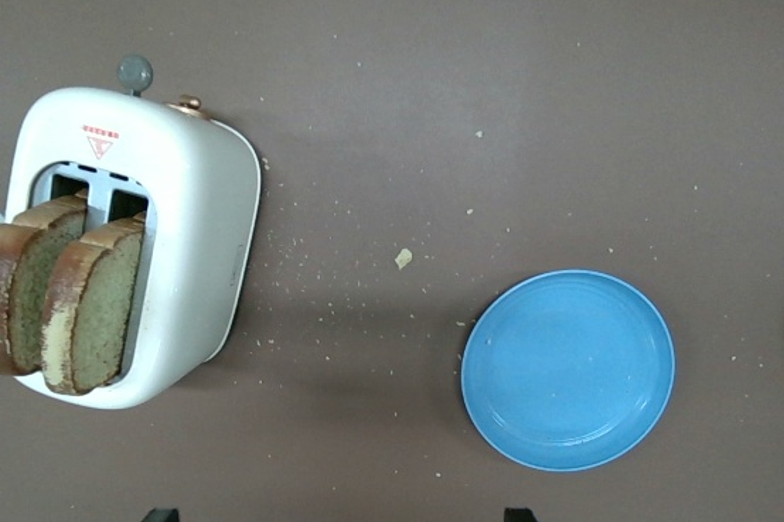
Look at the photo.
- fingers-to-toaster vertical offset, gripper frame: 5.6 in up
- L/R of the blue plate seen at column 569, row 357 w.r.t. gripper: right
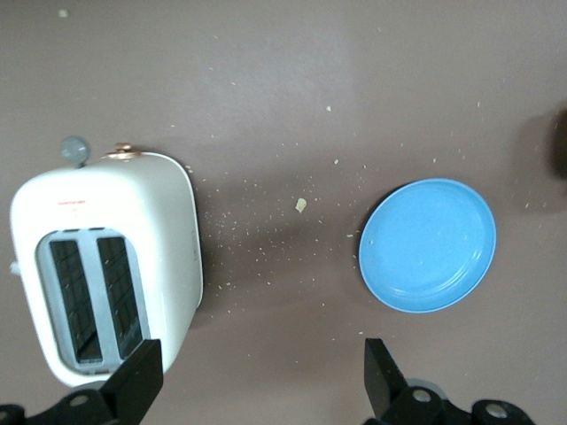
- fingers-to-toaster vertical offset, gripper frame: 1.5 in up
- L/R of the toaster w.r.t. gripper: left
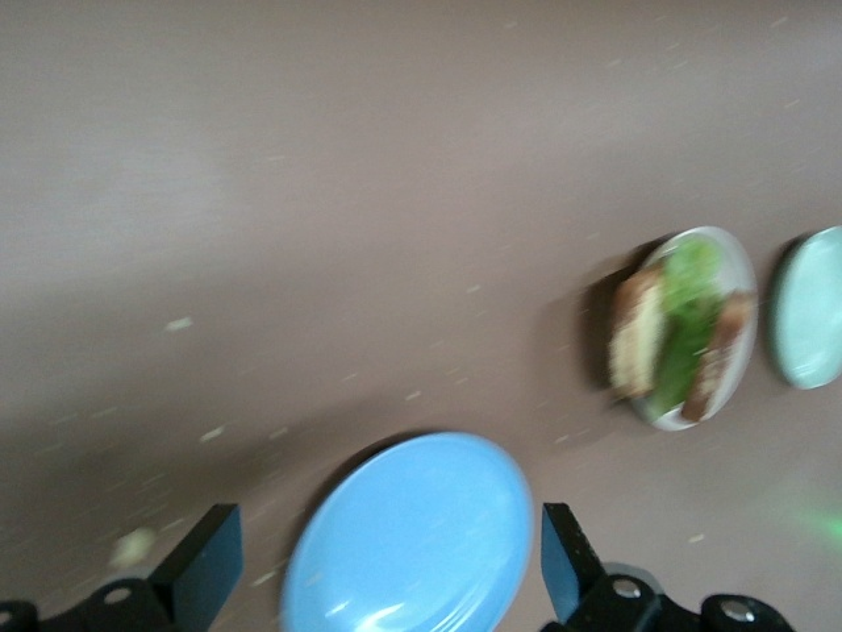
- fingers-to-blue plate seen at column 416, row 547 vertical offset, gripper frame: 5.0 in down
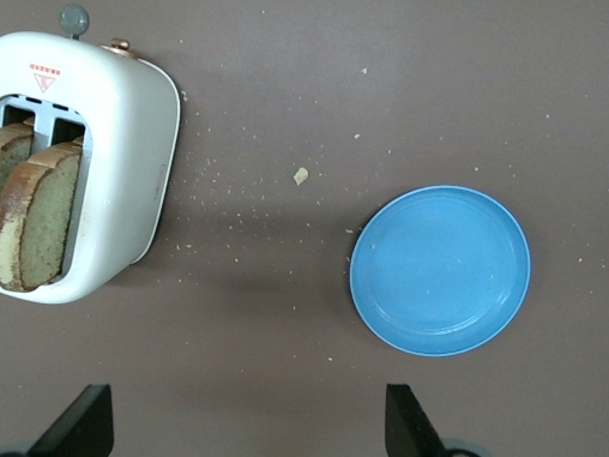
- fingers-to-toaster vertical offset, gripper frame: 5.5 in up
